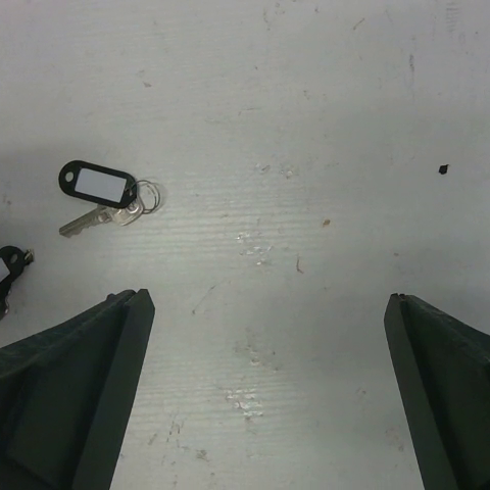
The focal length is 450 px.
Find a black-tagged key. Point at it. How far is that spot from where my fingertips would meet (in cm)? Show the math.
Where the fingertips would meet: at (266, 299), depth ~ 14.9 cm
Black-tagged key: at (93, 183), depth ~ 25.8 cm
Ahead = object depth - fingertip depth = 25.8 - 14.9 = 10.9 cm
Right of the fingertips ~ -10.3 cm
Down from the fingertips ~ -5.4 cm
Total distance = sqrt(ahead**2 + right**2 + down**2) = sqrt(10.9**2 + (-10.3)**2 + (-5.4)**2) = 15.9 cm
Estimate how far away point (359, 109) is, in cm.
25.0
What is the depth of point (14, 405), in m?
0.071
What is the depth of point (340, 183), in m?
0.250
